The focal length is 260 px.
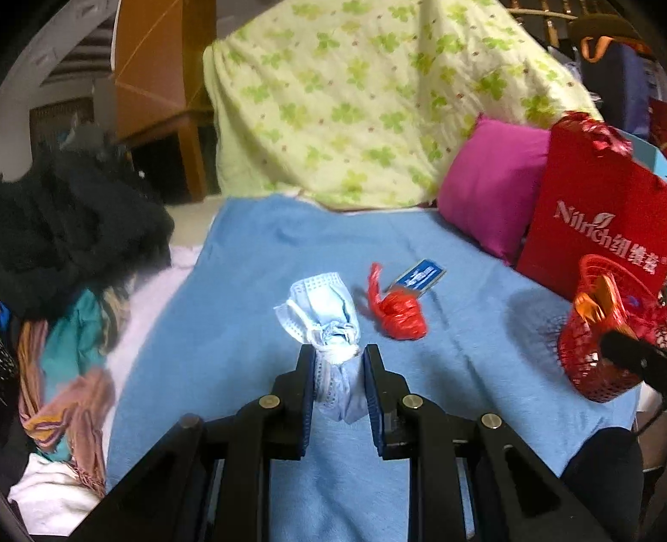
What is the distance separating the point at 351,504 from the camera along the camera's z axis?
0.17 meters

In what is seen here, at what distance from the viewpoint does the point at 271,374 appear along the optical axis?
324 millimetres

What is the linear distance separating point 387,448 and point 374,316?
342 millimetres

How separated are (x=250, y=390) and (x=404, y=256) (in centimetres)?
40.6

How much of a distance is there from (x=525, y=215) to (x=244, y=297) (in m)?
0.60

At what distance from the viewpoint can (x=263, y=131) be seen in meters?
0.86

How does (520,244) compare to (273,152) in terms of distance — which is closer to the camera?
(520,244)

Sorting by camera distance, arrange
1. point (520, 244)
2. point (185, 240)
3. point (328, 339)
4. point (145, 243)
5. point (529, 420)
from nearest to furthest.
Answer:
1. point (328, 339)
2. point (529, 420)
3. point (520, 244)
4. point (145, 243)
5. point (185, 240)

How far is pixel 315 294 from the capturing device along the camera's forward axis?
134 mm

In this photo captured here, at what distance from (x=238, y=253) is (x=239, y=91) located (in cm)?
71.9

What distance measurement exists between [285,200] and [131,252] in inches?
17.68

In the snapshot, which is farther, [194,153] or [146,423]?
[194,153]

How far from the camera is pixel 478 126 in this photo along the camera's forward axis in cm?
62.0

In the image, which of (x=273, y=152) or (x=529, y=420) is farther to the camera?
(x=273, y=152)

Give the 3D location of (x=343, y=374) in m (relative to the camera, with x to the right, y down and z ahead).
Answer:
(0.004, 0.047, 0.112)

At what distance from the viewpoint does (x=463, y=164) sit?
24.19 inches

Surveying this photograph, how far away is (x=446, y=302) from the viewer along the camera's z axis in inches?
15.97

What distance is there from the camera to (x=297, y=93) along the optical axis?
858mm

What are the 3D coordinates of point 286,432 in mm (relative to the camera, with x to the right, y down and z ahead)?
(-14, 49, 68)

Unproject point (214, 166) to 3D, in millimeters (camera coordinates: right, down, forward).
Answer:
(-521, -462, 996)

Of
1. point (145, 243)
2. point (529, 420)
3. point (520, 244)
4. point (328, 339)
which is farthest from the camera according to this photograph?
point (145, 243)

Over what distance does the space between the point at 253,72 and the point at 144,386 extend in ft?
3.67

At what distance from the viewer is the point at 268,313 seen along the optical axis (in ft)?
1.41
